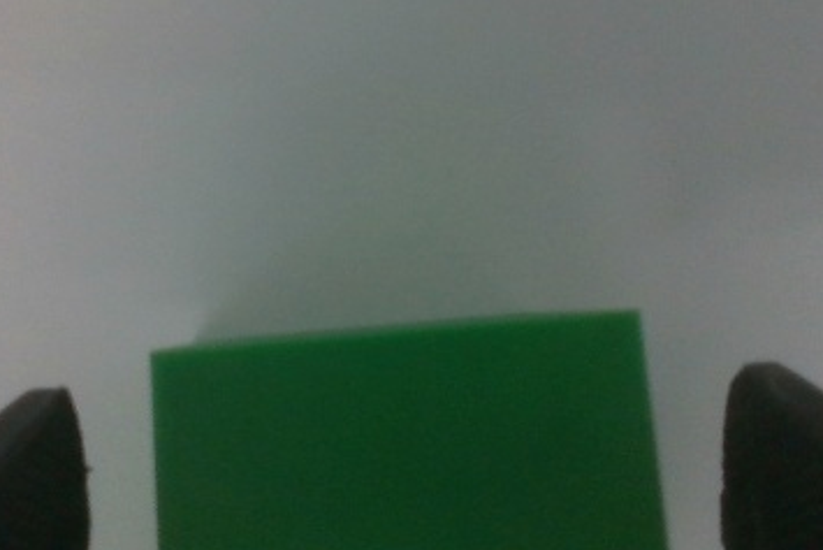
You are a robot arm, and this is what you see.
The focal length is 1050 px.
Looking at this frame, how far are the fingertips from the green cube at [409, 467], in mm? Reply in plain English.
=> The straight-line distance between the gripper tips and the green cube at [409, 467] is 4 mm.
